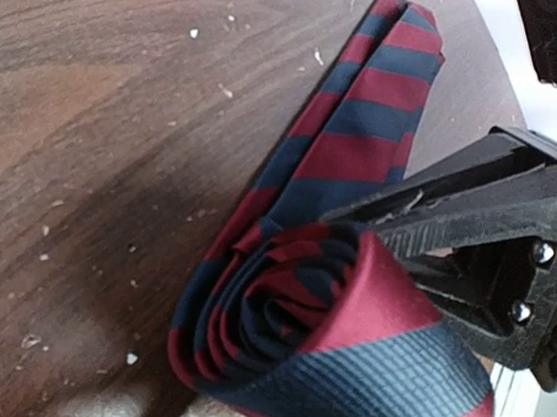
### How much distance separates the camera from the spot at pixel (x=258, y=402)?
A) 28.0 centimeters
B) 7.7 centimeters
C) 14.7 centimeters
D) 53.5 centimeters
B) 7.7 centimeters

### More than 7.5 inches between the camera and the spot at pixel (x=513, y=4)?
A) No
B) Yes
B) Yes

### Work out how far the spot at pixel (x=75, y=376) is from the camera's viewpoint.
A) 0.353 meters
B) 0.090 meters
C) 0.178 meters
B) 0.090 meters

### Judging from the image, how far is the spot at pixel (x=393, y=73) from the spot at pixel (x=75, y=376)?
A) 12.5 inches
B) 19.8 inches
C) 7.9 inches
C) 7.9 inches

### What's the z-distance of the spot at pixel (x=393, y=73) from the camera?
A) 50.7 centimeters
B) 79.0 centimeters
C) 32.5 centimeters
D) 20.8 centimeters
D) 20.8 centimeters

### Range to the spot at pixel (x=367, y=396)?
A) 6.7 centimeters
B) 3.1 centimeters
A) 6.7 centimeters

